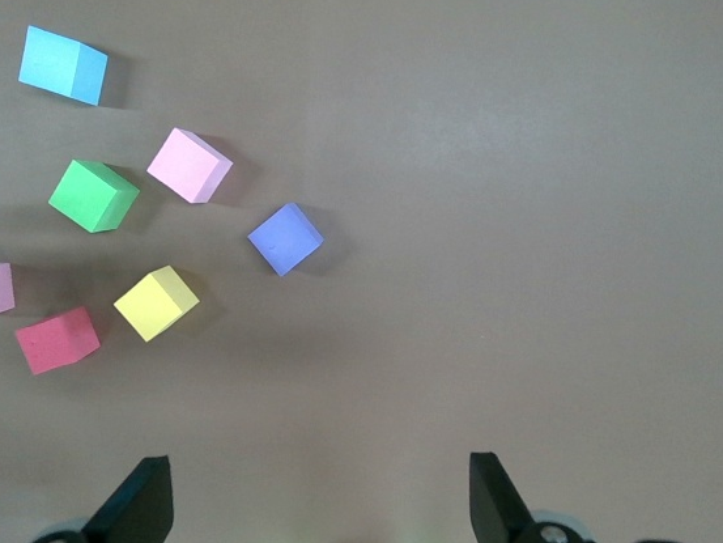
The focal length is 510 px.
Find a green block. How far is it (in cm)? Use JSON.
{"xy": [94, 196], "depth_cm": 57.0}
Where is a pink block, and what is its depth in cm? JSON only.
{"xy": [187, 164], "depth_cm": 56.4}
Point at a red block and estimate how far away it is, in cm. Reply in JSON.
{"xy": [56, 342], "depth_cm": 60.2}
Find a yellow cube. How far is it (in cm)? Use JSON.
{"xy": [161, 298], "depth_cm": 59.0}
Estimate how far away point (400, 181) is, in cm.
61.8
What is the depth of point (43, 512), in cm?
71.9
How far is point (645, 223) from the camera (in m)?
0.615
